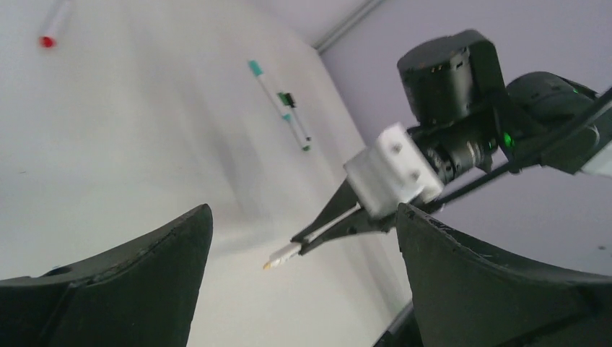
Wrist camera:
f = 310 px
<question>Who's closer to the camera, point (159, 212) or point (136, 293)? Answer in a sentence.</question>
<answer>Pretty sure it's point (136, 293).</answer>
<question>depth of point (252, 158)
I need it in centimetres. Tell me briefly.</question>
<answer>Roughly 42.7 cm from the viewpoint.</answer>
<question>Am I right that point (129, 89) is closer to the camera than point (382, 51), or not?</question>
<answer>Yes</answer>
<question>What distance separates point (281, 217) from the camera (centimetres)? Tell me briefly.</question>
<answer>Around 41.4 cm.</answer>
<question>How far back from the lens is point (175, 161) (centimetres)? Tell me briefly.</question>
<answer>Approximately 32.4 cm.</answer>
